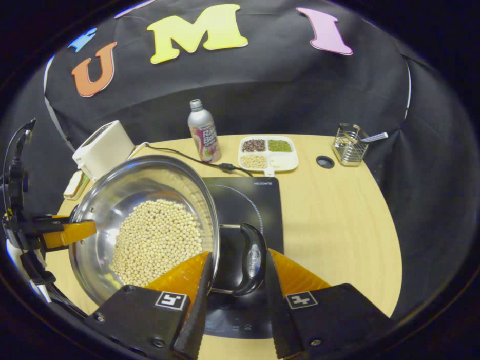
how wide would u say the bottle @ x=204, y=131 is
Answer:
The real width of the bottle @ x=204, y=131 is roughly 2.5 inches.
What's the range from the camera to the bottle @ x=204, y=131?
Answer:
Seen from the camera, the bottle @ x=204, y=131 lies at a depth of 14.5 inches.
